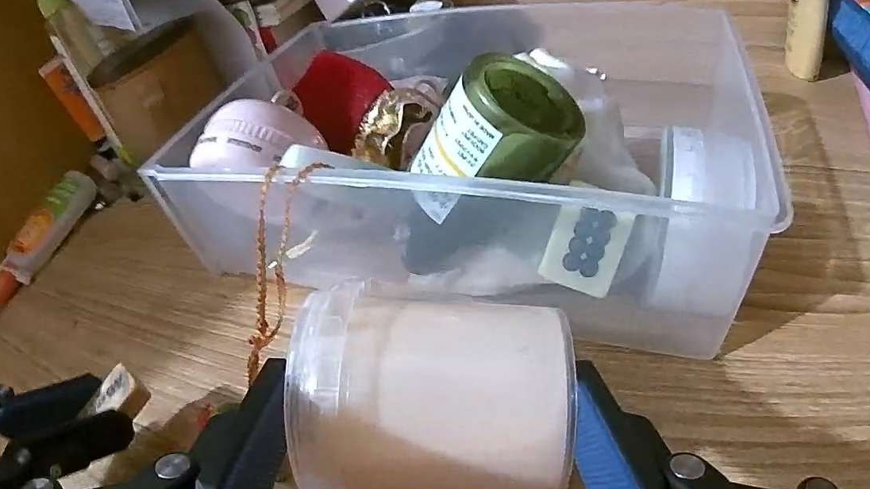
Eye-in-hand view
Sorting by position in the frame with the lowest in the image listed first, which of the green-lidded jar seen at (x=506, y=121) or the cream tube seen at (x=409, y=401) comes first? the cream tube
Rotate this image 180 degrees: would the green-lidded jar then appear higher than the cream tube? no
